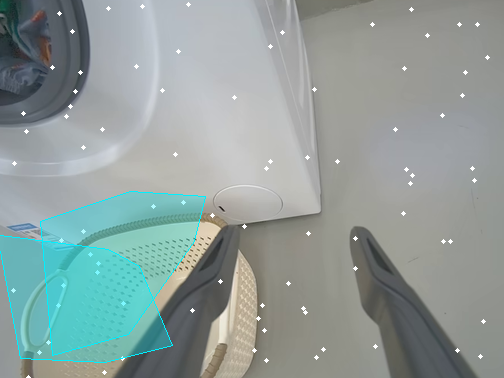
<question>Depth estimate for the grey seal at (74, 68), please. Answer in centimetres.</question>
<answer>approximately 28.3 centimeters</answer>
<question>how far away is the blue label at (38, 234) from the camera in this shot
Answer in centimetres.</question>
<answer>approximately 55.5 centimeters</answer>
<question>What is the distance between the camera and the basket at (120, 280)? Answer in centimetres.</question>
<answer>approximately 47.0 centimeters</answer>
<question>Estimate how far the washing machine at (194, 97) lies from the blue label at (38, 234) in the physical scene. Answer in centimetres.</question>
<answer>approximately 47.0 centimeters</answer>
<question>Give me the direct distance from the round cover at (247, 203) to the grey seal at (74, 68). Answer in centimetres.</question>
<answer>approximately 25.6 centimeters</answer>
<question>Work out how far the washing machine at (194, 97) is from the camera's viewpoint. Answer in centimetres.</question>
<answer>approximately 27.8 centimeters</answer>
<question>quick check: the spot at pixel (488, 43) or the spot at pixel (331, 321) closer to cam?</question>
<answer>the spot at pixel (331, 321)</answer>
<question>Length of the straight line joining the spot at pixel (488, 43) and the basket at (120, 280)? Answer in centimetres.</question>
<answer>approximately 85.5 centimeters</answer>
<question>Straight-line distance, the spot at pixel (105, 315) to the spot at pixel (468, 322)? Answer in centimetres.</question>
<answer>approximately 49.8 centimeters</answer>
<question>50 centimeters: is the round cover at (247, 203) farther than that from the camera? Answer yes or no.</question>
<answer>no</answer>
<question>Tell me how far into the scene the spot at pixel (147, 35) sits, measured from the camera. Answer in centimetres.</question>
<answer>approximately 24.3 centimeters</answer>
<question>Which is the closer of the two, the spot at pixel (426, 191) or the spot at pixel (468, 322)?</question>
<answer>the spot at pixel (468, 322)</answer>
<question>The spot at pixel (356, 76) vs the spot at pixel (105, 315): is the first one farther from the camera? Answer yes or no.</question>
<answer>yes</answer>
